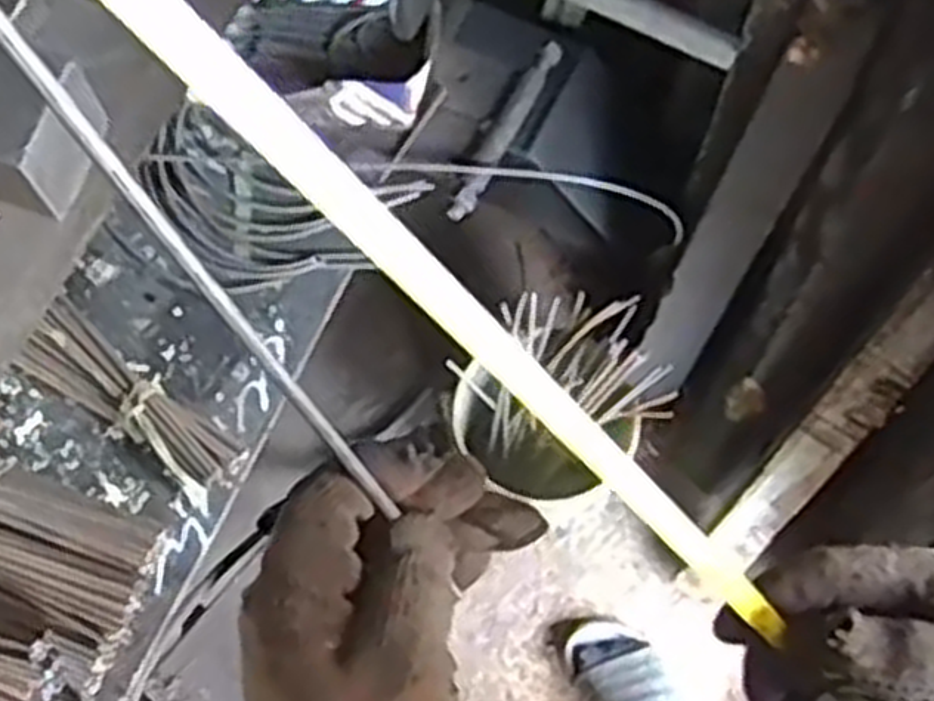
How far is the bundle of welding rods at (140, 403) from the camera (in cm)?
103.3
